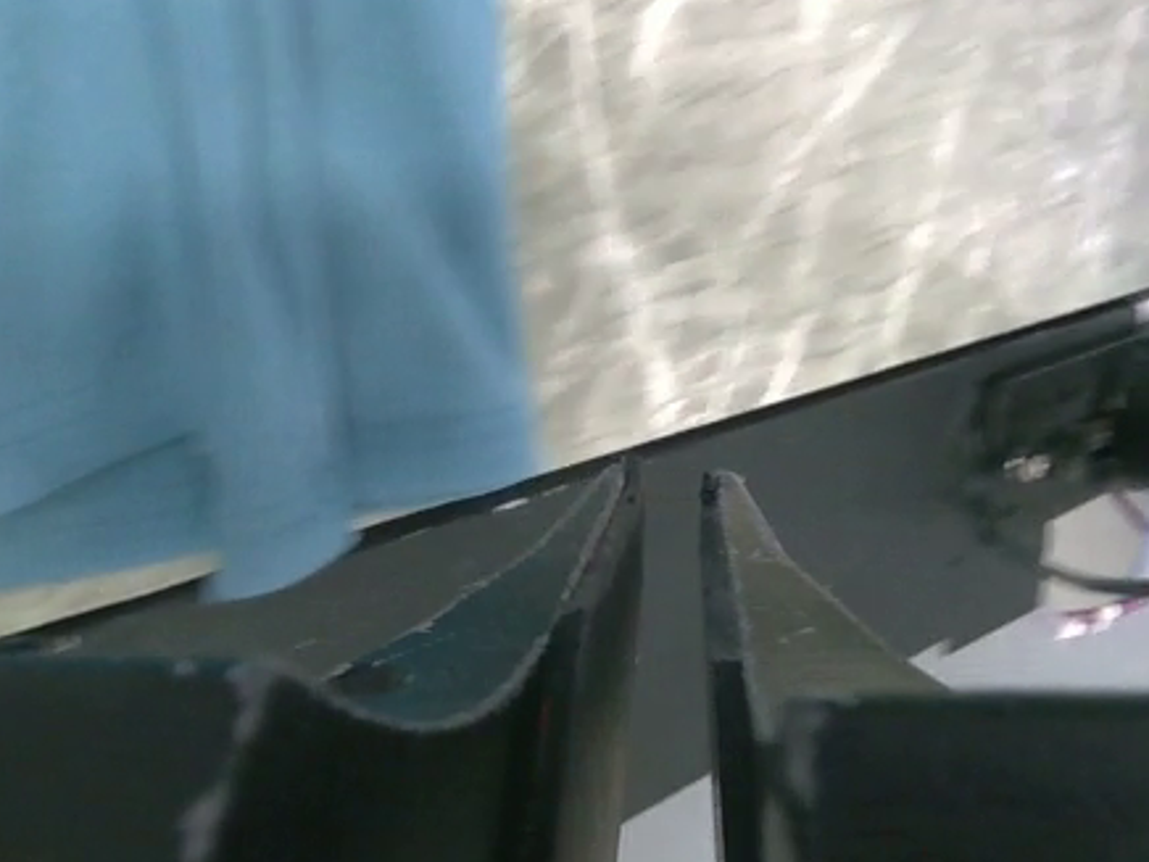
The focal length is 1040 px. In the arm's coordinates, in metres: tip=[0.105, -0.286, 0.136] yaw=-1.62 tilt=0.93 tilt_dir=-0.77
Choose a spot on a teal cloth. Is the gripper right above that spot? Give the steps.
Teal cloth: at (198, 288)
Where the gripper would land: (362, 359)
Error right in the image ≈ -0.033 m
Error up in the image ≈ 0.019 m
Image right, in the arm's axes = (cos(yaw), sin(yaw)) = (cos(-1.62), sin(-1.62)) = (-0.049, -0.999)
Image up, in the arm's axes = (-sin(yaw), cos(yaw)) = (0.999, -0.049)
Move = error right × image right + error up × image up = -0.033 × (-0.049, -0.999) + 0.019 × (0.999, -0.049) = (0.021, 0.032) m
Target = tip + move = (0.105, -0.286) + (0.021, 0.032) = (0.126, -0.254) m
Length of the move = √(0.021² + 0.032²) = 0.038 m
Lined up (within 0.02 m)? 0.038 ≥ 0.02, so no
